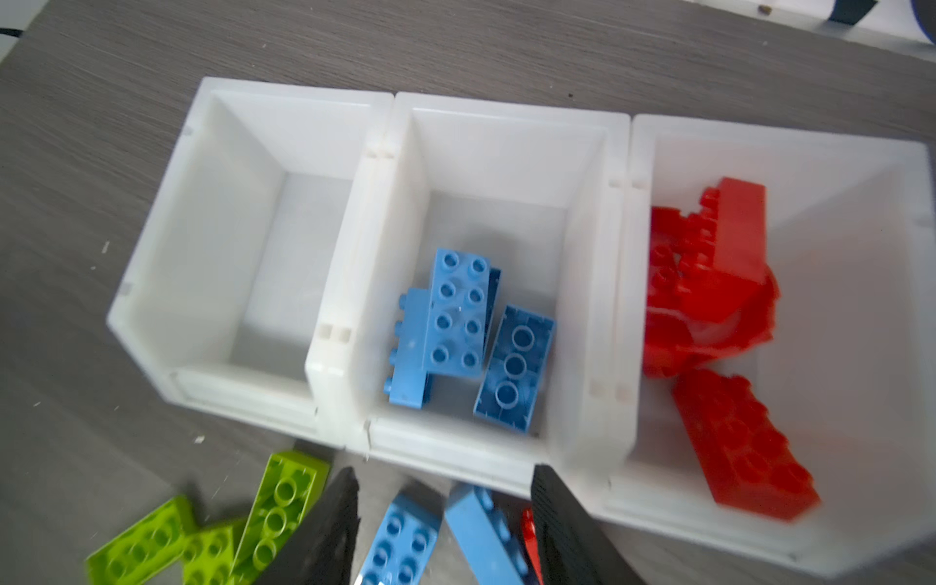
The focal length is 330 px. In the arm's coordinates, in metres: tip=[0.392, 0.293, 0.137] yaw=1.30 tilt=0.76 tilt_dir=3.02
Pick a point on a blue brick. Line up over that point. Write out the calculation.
Blue brick: pixel (505, 403)
Where the gripper would land: (466, 444)
Offset right in the picture ≈ 0.021 m
Offset up in the picture ≈ 0.018 m
Picture right, in the arm's axes = (cos(yaw), sin(yaw)) = (cos(1.30), sin(1.30)) = (0.267, 0.964)
Picture up, in the arm's axes = (-sin(yaw), cos(yaw)) = (-0.964, 0.267)
Move = offset right × picture right + offset up × picture up = 0.021 × (0.267, 0.964) + 0.018 × (-0.964, 0.267) = (-0.012, 0.025) m
New position = tip + move = (0.392, 0.293) + (-0.012, 0.025) = (0.380, 0.318) m
Distance to move = √((-0.012)² + 0.025²) = 0.028 m
Lined up already (within 0.02 m)? 0.028 ≥ 0.02, so no
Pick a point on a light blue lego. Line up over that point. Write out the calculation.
Light blue lego: pixel (476, 520)
Where the gripper would land: (466, 444)
Offset right in the picture ≈ 0.003 m
Offset up in the picture ≈ -0.037 m
Picture right, in the arm's axes = (cos(yaw), sin(yaw)) = (cos(1.30), sin(1.30)) = (0.267, 0.964)
Picture up, in the arm's axes = (-sin(yaw), cos(yaw)) = (-0.964, 0.267)
Move = offset right × picture right + offset up × picture up = 0.003 × (0.267, 0.964) + (-0.037) × (-0.964, 0.267) = (0.036, -0.007) m
New position = tip + move = (0.392, 0.293) + (0.036, -0.007) = (0.428, 0.286) m
Distance to move = √(0.036² + (-0.007)²) = 0.037 m
Lined up already (within 0.02 m)? 0.037 ≥ 0.02, so no
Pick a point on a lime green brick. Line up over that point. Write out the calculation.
Lime green brick: pixel (147, 547)
Where the gripper would land: (466, 444)
Offset right in the picture ≈ -0.206 m
Offset up in the picture ≈ -0.063 m
Picture right, in the arm's axes = (cos(yaw), sin(yaw)) = (cos(1.30), sin(1.30)) = (0.267, 0.964)
Picture up, in the arm's axes = (-sin(yaw), cos(yaw)) = (-0.964, 0.267)
Move = offset right × picture right + offset up × picture up = -0.206 × (0.267, 0.964) + (-0.063) × (-0.964, 0.267) = (0.006, -0.215) m
New position = tip + move = (0.392, 0.293) + (0.006, -0.215) = (0.398, 0.078) m
Distance to move = √(0.006² + (-0.215)²) = 0.215 m
Lined up already (within 0.02 m)? 0.215 ≥ 0.02, so no
